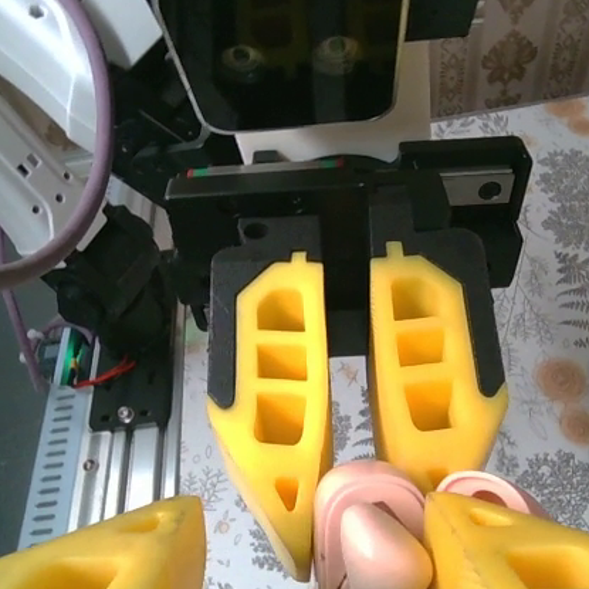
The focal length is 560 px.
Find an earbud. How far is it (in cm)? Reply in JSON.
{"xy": [381, 554], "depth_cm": 8.5}
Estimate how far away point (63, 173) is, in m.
0.39
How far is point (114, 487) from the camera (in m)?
0.45
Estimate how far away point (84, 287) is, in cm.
41.7
